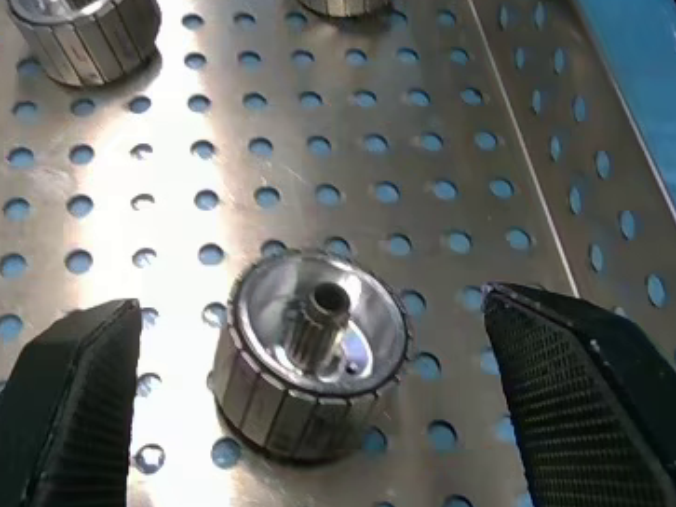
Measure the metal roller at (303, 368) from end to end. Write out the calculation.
Actual size ≈ 4.0 cm
Edge pixels: (272, 456), (342, 259)
Apparent size = √((342 - 272)² + (456 - 259)²) = 209 px
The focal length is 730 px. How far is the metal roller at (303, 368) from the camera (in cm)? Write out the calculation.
Depth = focal length · actual size / apparent size = 730 · 4.0 / 209 = 14.0 cm
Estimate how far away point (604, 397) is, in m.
0.07
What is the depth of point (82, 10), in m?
0.19
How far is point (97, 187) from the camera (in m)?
0.19
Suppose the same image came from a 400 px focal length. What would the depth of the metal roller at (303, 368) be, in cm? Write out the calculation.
Depth = focal length · actual size / apparent size = 400 · 4.0 / 209 = 7.7 cm
